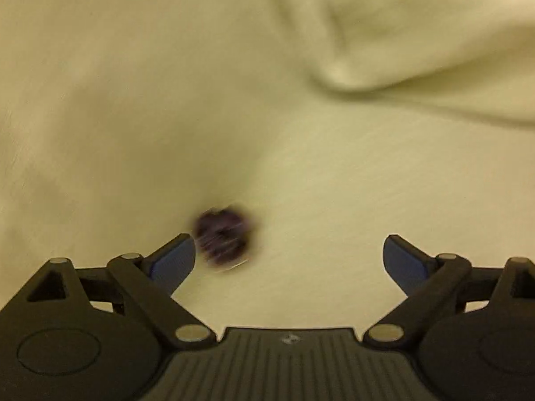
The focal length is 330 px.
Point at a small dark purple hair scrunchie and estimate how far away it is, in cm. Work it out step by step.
Location: (224, 237)
Endpoints: (209, 210), (241, 263)
Span in the image = √((241 - 209)² + (263 - 210)²) = 62 px
Physical span ≈ 5.6 cm
Depth = focal length × physical span / span in the image = 330 × 5.6 / 62 = 29.8 cm
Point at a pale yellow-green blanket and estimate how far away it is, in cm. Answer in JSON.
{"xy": [122, 76], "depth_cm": 21.5}
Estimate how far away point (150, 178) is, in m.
0.252
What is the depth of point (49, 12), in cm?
15.0
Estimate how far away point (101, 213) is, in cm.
20.7
